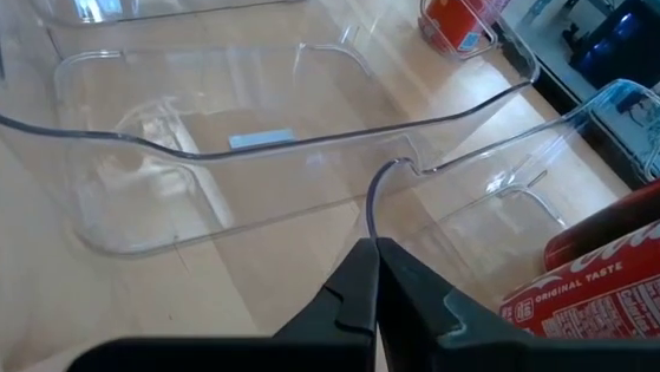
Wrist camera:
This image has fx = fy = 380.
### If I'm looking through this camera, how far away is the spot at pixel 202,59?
approximately 11 in

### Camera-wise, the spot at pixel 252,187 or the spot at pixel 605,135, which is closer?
the spot at pixel 252,187

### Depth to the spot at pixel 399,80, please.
approximately 14 in

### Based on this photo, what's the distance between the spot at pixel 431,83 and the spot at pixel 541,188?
approximately 5 in

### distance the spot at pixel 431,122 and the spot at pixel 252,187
approximately 7 in

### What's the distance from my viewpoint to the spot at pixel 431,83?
approximately 14 in

